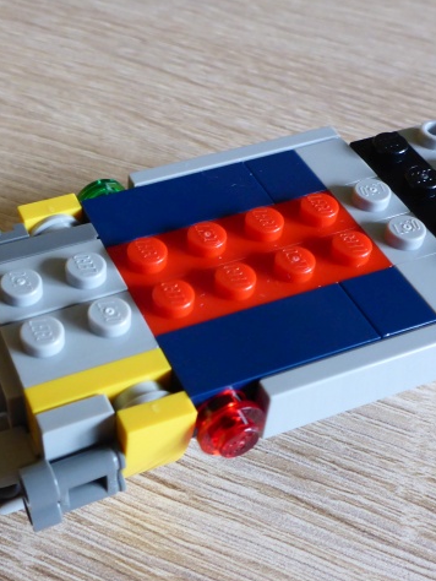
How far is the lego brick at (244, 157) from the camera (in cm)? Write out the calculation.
Edges: (128, 181), (334, 131)
Actual span ≈ 3.1 cm
Span in pixels = √((334 - 128)² + (181 - 131)²) = 212 px
Focal length ≈ 790 px
Distance = focal length × actual span / span in pixels = 790 × 3.1 / 212 = 11.6 cm
